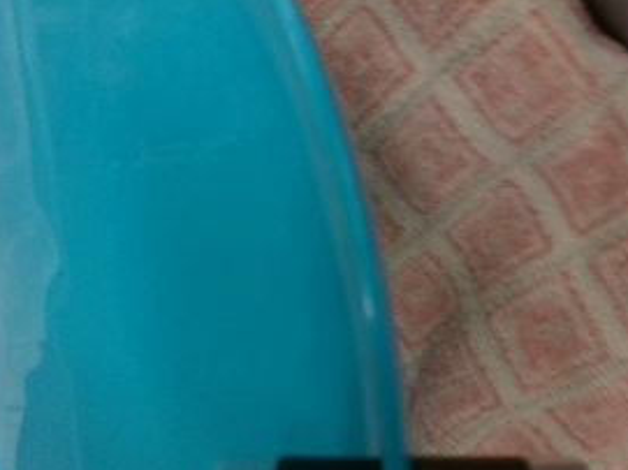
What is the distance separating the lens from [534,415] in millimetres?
140

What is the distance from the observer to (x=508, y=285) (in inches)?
5.44

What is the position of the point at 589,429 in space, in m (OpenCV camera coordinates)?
(0.054, 0.038, 0.139)

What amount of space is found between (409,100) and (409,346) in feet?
0.17

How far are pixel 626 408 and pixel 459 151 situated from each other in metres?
0.06

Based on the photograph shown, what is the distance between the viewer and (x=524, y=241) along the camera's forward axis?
13.5 cm

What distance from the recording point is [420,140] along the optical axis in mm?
136

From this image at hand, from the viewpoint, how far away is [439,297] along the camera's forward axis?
0.14 metres

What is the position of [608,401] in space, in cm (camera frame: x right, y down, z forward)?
(5.7, 3.2, 13.6)

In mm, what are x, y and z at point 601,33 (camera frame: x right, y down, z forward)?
(52, -37, 127)

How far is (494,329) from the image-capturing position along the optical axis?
14.1 centimetres

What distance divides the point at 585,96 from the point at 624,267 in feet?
0.10

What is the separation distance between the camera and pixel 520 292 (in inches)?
5.40

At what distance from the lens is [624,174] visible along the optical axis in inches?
4.92

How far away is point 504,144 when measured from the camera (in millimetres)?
131

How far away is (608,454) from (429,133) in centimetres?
7.3
